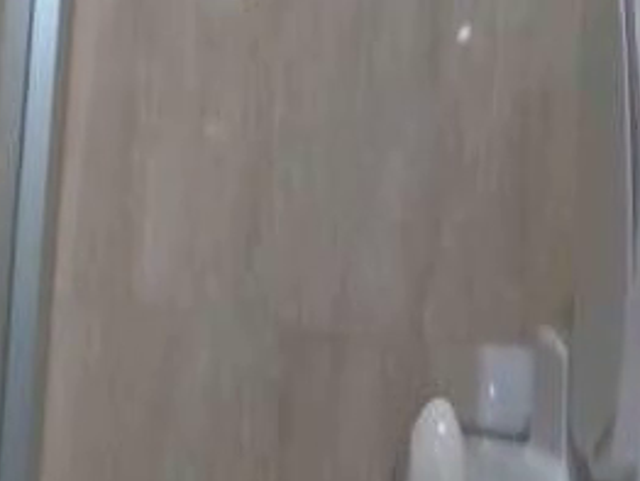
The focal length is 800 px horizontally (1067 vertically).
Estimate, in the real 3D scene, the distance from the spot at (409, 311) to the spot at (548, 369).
Approximately 9 in
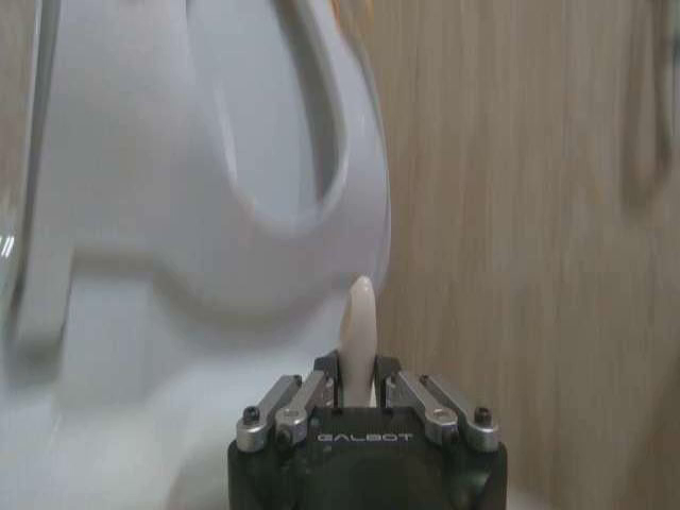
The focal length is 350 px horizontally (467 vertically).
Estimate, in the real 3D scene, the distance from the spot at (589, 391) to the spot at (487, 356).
Approximately 6 in
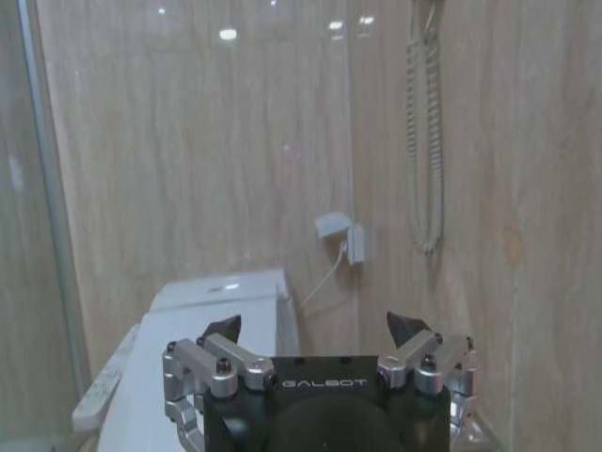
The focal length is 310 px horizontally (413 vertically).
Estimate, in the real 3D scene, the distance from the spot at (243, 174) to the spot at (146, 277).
Approximately 18 in
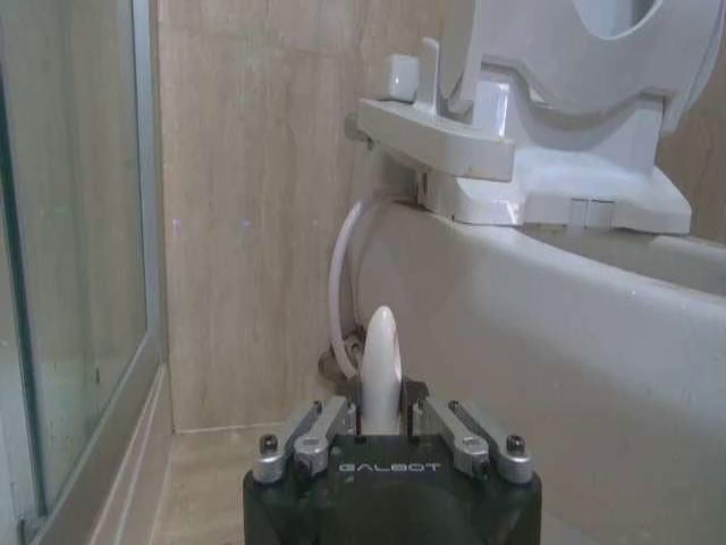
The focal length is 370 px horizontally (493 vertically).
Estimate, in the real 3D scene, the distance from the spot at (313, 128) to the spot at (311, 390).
Approximately 17 in
